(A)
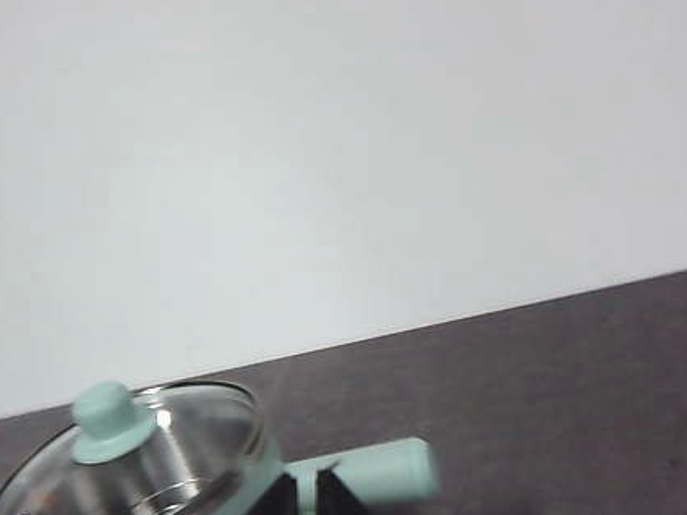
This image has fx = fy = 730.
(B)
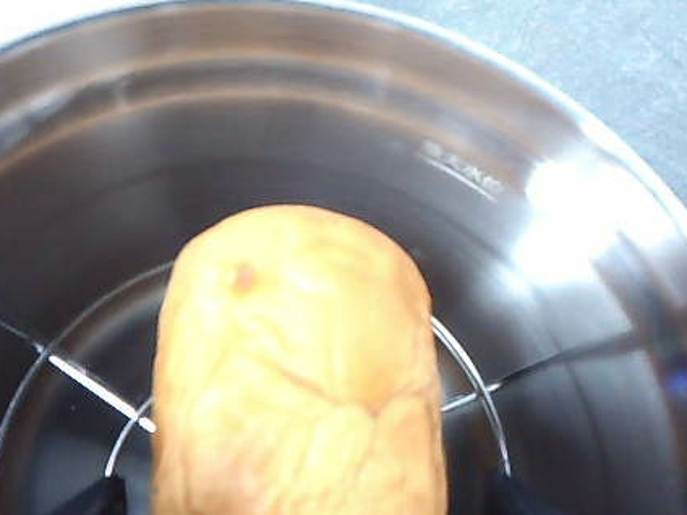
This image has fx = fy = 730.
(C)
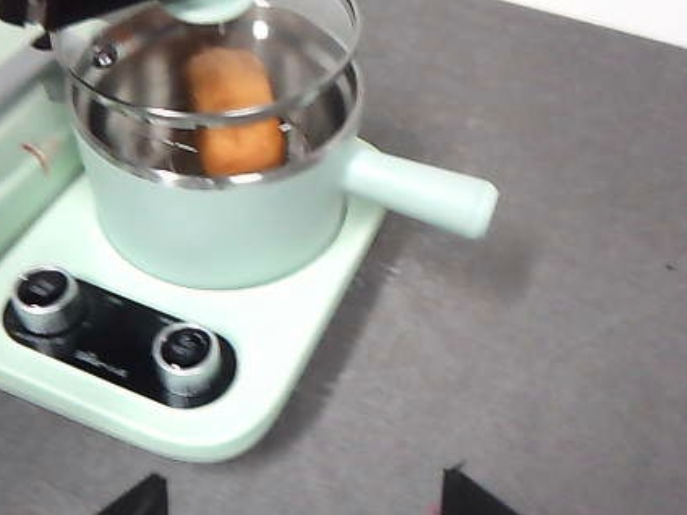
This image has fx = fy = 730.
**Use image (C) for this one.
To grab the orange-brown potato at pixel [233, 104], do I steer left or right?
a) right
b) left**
b)

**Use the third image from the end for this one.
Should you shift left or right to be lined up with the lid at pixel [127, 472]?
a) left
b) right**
a)

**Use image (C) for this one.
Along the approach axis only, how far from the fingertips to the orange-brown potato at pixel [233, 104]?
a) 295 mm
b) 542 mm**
a)

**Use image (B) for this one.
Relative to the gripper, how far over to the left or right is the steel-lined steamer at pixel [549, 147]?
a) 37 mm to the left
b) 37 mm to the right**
b)

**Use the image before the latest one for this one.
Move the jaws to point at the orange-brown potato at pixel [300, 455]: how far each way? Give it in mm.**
1 mm to the left; 18 mm up.

